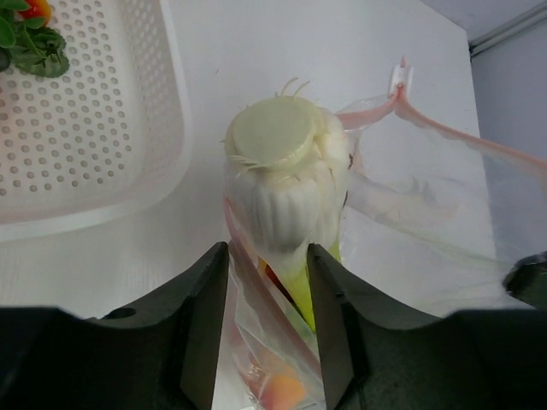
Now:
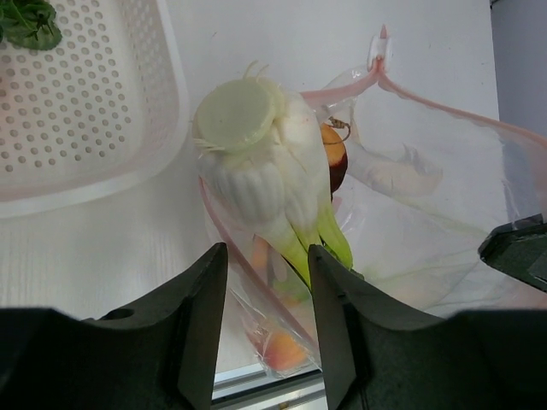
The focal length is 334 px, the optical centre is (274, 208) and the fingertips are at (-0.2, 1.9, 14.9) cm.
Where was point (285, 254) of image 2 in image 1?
[290, 286]
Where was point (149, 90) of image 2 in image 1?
[152, 119]
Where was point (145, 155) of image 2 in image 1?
[144, 183]
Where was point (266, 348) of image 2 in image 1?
[262, 391]
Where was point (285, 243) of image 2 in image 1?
[294, 273]
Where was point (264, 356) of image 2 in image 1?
[260, 399]
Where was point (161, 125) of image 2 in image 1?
[162, 155]
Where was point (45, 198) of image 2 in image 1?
[41, 223]
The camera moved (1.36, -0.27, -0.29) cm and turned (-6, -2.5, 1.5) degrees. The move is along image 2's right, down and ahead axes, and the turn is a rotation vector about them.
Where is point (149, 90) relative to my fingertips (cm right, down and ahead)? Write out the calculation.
In image 1: (152, 119)
Lens distortion: small
Corrected for the turn = (152, 119) rotated by (6, 2.5, -1.5) degrees = (162, 85)
Parallax in x = 162 - 149 = 13 px
Pixels from centre = 162 - 274 = -112 px
Depth = (focal length * move right - pixels from centre * move ahead) / parallax = (334 * 1.36 - (-112) * (-0.29)) / 13 = (454.24 - 32.48) / 13 = 421.76 / 13 = 32.4 cm
Right of the camera ≈ -12.3 cm
Down from the camera ≈ -11.6 cm
Offset = (right, down, depth) - fingertips = (-12.3, -11.6, 32.4) - (-0.2, 1.9, 14.9) = (-12.1, -13.5, 17.5) cm
Between the fingers? no
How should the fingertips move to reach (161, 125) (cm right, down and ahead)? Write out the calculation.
In image 1: (162, 155)
Lens distortion: small
Corrected for the turn = (162, 155) rotated by (6, 2.5, -1.5) degrees = (174, 122)
Parallax in x = 174 - 161 = 13 px
Pixels from centre = 174 - 274 = -100 px
Depth = (focal length * move right - pixels from centre * move ahead) / parallax = (334 * 1.36 - (-100) * (-0.29)) / 13 = (454.24 - 29) / 13 = 425.24 / 13 = 32.7 cm
Right of the camera = (x - centre x) * depth / focal length = (161 - 274) * 32.7 / 334 = -11.1 cm
Down from the camera = (y - centre y) * depth / focal length = (125 - 208) * 32.7 / 334 = -8.1 cm
Offset = (right, down, depth) - fingertips = (-11.1, -8.1, 32.7) - (-0.2, 1.9, 14.9) = (-10.9, -10.0, 17.8) cm
Between the fingers? no
